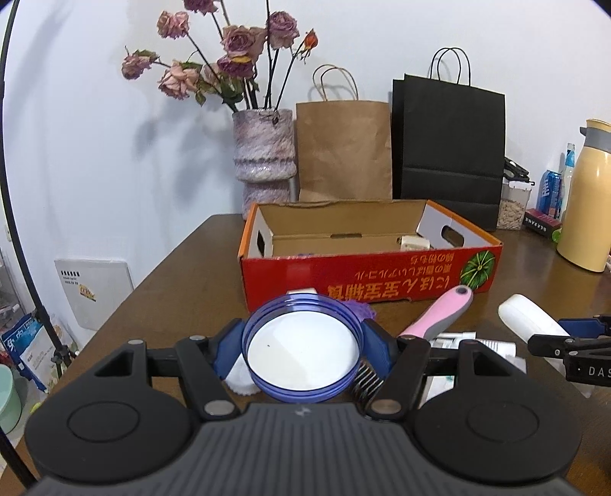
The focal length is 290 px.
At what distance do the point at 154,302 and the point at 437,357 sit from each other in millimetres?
341

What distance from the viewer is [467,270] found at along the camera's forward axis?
31.3 centimetres

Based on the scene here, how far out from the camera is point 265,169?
1.762ft

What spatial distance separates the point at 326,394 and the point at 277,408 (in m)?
0.070

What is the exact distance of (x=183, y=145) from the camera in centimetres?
64.6

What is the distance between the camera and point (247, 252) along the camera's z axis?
0.303m

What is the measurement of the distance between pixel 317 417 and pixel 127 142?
0.843m

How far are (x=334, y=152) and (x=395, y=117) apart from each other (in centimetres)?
16.0

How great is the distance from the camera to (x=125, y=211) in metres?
0.727

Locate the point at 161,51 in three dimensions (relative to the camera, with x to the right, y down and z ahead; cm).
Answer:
(-37.2, -53.1, 53.3)

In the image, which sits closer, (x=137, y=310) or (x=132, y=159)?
(x=137, y=310)

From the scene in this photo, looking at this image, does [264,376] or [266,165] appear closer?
[264,376]

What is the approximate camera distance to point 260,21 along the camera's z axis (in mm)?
504

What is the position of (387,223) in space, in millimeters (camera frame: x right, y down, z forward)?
(156, -59, 520)

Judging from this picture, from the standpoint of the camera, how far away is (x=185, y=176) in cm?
67.8

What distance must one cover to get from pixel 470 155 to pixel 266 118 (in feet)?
1.407

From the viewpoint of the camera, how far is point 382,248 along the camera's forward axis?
47.9cm

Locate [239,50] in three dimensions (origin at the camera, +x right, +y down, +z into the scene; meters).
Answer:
(-0.106, -0.335, 0.372)

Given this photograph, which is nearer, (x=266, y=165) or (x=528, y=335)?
(x=528, y=335)

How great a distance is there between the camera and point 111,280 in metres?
0.820

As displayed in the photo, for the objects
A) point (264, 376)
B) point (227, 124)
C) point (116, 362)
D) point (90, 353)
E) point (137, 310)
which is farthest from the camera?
point (227, 124)

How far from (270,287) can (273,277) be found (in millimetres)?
12

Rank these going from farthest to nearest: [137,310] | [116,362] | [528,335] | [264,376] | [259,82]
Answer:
1. [259,82]
2. [137,310]
3. [528,335]
4. [264,376]
5. [116,362]
